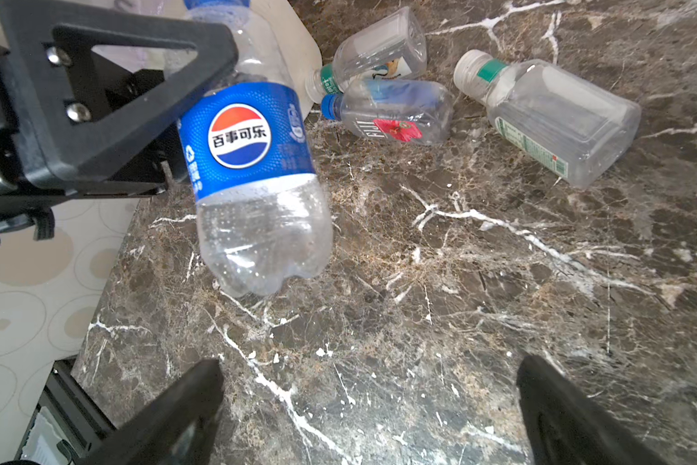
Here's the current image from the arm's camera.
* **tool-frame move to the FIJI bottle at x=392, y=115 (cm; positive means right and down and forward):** +2.7, -1.6, +25.8
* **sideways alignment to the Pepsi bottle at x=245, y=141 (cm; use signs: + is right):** -5.3
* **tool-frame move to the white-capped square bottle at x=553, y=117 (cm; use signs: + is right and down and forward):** +14.7, -3.2, +17.8
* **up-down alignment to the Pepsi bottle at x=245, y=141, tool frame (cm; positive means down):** -4.7
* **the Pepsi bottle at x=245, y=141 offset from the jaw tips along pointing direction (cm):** 7.0
